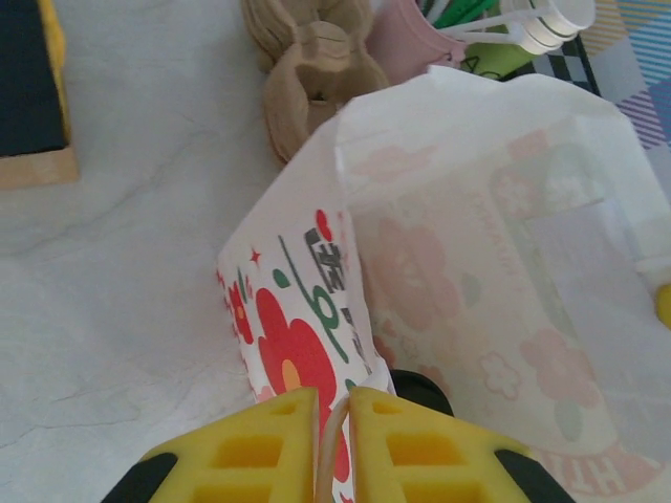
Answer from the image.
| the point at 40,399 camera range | 10.7 in |
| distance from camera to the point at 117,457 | 11.2 in |
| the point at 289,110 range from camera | 12.0 in |
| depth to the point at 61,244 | 11.7 in |
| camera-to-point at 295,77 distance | 12.4 in |
